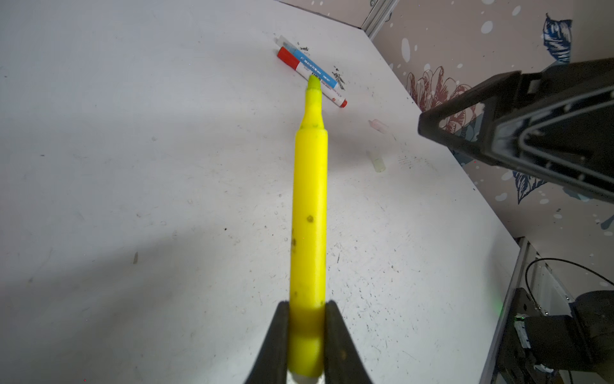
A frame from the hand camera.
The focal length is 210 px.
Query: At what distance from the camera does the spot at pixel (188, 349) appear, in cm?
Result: 15.4 centimetres
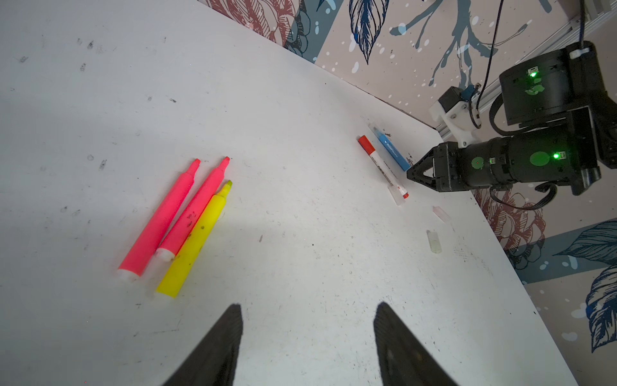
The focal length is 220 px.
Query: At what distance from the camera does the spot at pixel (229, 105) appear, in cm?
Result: 31.3 centimetres
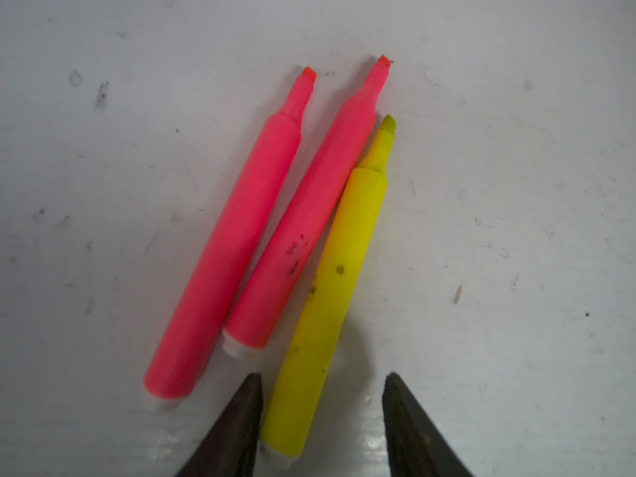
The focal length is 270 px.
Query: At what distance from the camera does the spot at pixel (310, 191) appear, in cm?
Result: 9.5 centimetres
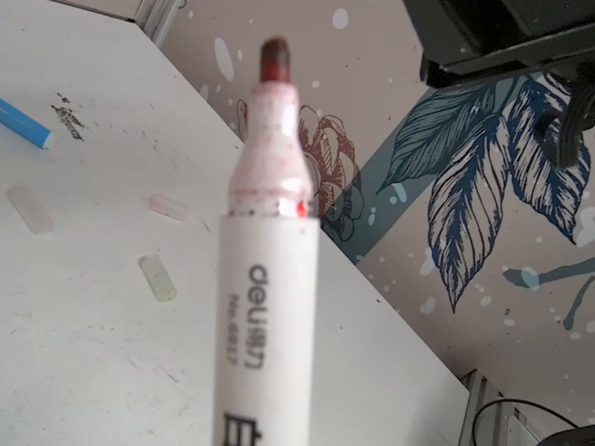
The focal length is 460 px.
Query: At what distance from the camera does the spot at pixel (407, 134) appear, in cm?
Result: 66.4 centimetres
